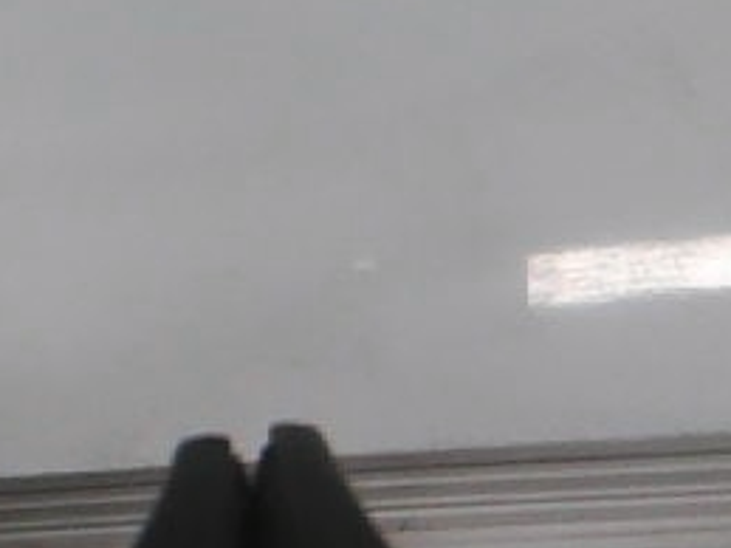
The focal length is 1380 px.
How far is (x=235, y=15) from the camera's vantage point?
204 mm

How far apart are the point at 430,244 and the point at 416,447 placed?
30mm

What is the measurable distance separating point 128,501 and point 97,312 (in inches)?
1.14

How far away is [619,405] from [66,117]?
93 millimetres

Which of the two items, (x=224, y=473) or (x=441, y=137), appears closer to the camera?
(x=224, y=473)

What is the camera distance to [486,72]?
0.202 metres

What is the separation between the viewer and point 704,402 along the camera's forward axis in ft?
0.675

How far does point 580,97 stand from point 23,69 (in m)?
0.084

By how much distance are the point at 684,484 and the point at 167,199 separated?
0.281 feet

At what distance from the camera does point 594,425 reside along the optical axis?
0.207 m

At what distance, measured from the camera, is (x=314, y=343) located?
0.685ft

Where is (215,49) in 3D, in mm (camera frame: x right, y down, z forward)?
(-22, -34, 205)

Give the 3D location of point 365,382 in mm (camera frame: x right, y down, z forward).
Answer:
(0, 16, 209)

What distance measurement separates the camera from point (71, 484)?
21.3 cm

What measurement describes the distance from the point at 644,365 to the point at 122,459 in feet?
0.260

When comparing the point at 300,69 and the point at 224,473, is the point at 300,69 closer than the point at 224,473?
No

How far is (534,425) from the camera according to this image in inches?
8.17

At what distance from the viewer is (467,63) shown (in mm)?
202

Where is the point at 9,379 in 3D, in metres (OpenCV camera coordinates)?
(-0.055, 0.016, 0.213)

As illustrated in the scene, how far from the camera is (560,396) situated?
0.207 meters
